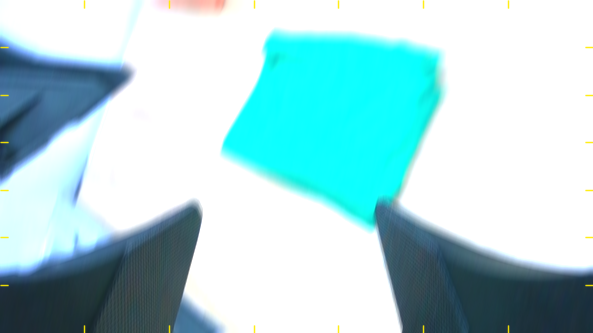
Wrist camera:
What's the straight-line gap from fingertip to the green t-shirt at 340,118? 21.6 centimeters.
